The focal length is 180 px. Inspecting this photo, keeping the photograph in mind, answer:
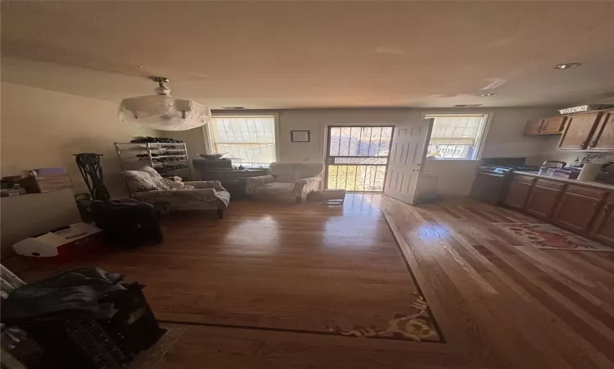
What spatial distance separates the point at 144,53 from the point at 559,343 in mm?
3639

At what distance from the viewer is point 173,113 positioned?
1.85m

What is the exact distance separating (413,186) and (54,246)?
5.03 meters

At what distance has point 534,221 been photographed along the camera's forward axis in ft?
9.77

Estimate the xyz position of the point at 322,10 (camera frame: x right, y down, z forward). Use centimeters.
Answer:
(8, -94, 99)

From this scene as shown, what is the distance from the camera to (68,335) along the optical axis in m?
0.88

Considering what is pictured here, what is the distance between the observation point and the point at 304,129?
4.25m

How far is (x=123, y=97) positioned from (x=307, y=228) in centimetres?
357

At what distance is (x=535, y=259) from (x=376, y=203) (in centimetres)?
211

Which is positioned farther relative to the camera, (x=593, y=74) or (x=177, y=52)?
(x=593, y=74)

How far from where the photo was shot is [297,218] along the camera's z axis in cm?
304

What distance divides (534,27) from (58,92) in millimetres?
5090

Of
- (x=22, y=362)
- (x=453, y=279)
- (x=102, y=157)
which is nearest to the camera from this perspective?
(x=22, y=362)

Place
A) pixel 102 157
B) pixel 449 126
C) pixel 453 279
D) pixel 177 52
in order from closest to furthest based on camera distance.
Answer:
pixel 177 52, pixel 453 279, pixel 102 157, pixel 449 126

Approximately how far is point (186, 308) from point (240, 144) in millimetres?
3733

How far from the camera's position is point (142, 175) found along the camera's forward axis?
2850mm

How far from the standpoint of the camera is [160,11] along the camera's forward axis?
39.2 inches

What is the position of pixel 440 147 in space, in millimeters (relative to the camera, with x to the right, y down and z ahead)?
(3034, -849, 4172)

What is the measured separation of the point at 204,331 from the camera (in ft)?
4.19

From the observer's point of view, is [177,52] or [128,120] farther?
[128,120]

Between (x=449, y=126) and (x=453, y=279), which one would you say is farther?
(x=449, y=126)

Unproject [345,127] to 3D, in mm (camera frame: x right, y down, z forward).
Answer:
(903, -1321, 4246)

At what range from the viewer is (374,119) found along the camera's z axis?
13.4 ft
